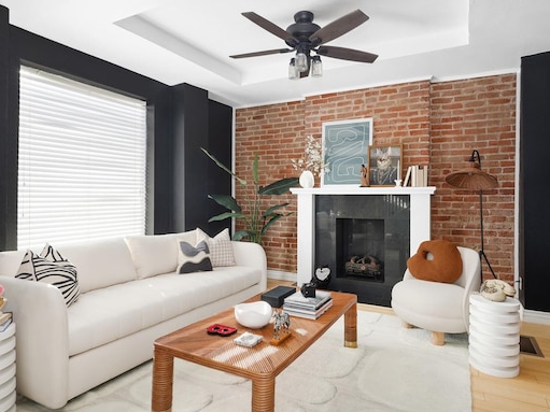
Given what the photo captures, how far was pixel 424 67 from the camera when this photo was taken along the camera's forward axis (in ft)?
12.1

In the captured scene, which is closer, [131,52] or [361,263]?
[131,52]

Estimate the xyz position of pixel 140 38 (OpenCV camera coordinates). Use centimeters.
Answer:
(-116, -146, 319)

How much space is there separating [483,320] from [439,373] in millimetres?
482

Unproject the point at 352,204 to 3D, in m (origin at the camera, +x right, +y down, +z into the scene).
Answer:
(0.94, -0.01, 4.26)

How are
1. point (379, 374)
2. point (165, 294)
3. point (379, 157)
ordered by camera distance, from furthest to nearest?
point (379, 157), point (165, 294), point (379, 374)

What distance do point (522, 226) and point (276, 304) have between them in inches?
101

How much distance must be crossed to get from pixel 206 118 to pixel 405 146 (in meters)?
2.55

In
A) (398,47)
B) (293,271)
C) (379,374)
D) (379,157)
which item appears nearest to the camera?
(379,374)

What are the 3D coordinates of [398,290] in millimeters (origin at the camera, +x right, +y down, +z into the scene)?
(1096, 751, 3097)

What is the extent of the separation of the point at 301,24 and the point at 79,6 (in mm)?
1606

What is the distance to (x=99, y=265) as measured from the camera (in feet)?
9.88

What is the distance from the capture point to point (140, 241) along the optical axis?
11.4 feet

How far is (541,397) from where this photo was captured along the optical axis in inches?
81.4

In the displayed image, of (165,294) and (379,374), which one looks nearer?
(379,374)

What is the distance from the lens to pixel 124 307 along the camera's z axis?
2492 mm

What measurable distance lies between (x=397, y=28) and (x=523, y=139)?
5.24 ft

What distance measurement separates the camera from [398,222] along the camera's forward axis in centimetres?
397

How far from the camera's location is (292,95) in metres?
4.90

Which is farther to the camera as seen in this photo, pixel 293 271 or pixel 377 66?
pixel 293 271

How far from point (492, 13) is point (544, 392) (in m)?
2.61

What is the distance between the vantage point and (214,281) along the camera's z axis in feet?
10.9

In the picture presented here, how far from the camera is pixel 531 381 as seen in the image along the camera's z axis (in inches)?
88.8
